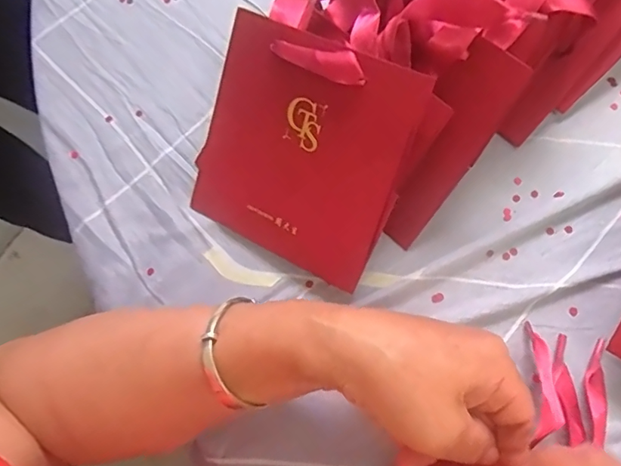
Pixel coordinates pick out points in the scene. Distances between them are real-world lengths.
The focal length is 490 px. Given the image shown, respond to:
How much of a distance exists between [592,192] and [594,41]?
0.362 feet

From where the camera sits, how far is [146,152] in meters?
0.40

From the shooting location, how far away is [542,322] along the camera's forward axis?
0.29 metres

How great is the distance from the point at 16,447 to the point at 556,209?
34.0 centimetres

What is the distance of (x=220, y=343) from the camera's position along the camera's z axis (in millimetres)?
247

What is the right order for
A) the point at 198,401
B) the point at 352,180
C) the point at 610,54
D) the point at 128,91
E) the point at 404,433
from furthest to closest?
the point at 128,91 > the point at 610,54 > the point at 352,180 > the point at 198,401 > the point at 404,433

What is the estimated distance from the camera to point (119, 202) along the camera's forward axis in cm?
38.6

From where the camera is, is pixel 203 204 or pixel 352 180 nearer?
pixel 352 180

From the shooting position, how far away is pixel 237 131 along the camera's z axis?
1.118 ft

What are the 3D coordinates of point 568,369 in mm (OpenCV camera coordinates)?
(162, 86, 280)

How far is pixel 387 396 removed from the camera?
8.20 inches

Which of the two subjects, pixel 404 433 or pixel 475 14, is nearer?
pixel 404 433

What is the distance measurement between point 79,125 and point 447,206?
0.970 ft

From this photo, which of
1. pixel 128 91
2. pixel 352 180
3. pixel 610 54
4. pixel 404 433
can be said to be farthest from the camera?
pixel 128 91

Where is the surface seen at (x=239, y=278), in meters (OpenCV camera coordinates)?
(-0.045, 0.031, 0.345)

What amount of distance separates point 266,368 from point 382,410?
63 mm

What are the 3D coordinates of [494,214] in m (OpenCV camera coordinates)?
(0.130, -0.013, 0.327)

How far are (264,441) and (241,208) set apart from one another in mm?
151

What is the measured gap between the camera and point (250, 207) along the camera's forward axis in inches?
13.48

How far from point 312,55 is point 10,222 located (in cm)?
74.2

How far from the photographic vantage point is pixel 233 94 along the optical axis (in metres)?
0.34

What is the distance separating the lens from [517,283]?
1.015ft

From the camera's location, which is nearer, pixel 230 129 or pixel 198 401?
pixel 198 401
